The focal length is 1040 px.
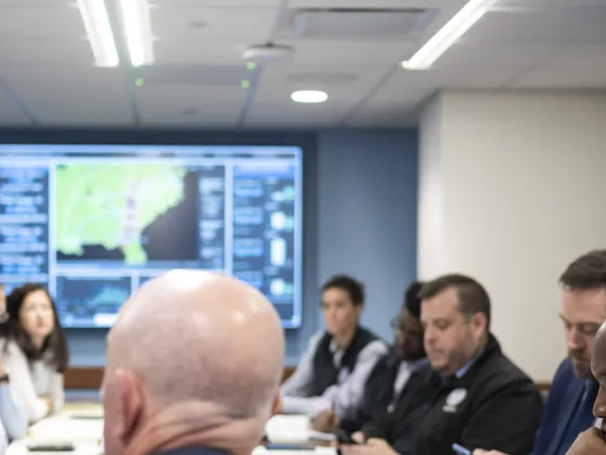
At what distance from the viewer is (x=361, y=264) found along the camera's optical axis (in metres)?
8.26

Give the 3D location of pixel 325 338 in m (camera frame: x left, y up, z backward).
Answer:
(-0.14, -0.68, -6.36)

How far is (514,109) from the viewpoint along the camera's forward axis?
277 inches

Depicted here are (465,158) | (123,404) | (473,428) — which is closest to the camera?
(123,404)

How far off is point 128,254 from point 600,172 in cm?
341

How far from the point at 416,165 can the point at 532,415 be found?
199 inches

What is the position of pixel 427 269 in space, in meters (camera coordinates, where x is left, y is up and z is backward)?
(-0.85, -0.30, -7.31)

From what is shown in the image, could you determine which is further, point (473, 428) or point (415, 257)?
point (415, 257)

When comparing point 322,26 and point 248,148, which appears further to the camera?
point 248,148

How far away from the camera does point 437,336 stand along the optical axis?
3825 mm

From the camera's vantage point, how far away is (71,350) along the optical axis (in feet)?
25.8

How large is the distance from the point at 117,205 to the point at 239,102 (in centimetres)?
143

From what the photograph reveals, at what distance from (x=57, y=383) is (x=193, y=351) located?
15.5ft

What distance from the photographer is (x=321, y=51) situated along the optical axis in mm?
5708

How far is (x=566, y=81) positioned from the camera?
674 cm

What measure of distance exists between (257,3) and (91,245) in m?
3.57

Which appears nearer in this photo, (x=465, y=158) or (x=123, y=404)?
(x=123, y=404)

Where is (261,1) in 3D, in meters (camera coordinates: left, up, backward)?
(0.19, 1.01, -4.76)

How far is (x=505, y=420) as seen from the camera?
3.53 metres

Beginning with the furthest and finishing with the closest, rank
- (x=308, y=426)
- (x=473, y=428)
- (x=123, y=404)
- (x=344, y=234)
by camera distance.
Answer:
(x=344, y=234) → (x=308, y=426) → (x=473, y=428) → (x=123, y=404)

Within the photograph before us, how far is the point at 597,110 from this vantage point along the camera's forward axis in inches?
280

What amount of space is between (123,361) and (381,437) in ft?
11.8

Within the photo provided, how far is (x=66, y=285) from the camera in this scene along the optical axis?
783 centimetres
